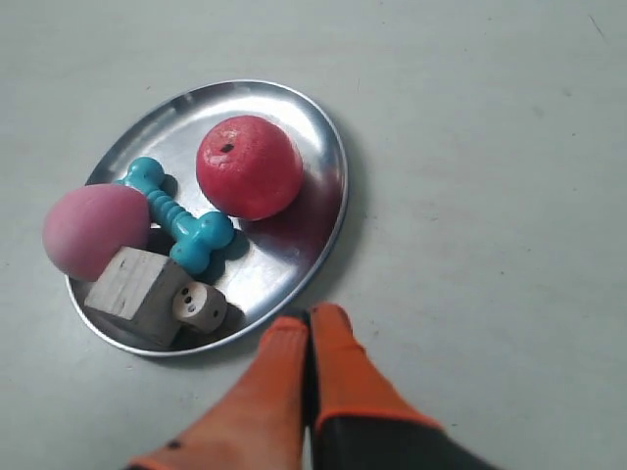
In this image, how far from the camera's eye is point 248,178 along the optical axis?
35.0 cm

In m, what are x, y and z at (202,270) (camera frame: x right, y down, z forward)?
(-0.088, 0.044, 0.385)

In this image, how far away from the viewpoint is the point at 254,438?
0.065m

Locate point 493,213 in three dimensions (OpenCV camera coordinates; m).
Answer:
(0.129, -0.001, 0.345)

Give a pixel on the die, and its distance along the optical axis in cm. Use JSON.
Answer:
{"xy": [198, 306], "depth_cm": 34.4}

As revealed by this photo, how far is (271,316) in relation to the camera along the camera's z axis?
350 mm

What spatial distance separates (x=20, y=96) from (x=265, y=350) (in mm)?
676

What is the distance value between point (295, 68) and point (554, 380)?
358 millimetres

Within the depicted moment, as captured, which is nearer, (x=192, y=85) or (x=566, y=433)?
(x=566, y=433)

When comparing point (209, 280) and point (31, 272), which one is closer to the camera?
point (209, 280)

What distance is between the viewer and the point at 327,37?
49.5cm

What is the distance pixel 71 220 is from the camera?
0.368m

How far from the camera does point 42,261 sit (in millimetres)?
468

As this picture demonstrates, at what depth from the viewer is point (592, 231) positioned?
317 mm

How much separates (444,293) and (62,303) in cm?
33.0

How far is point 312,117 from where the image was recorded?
1.420ft

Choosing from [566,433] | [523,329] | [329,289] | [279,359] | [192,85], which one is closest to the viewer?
[279,359]

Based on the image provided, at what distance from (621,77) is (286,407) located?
396 mm
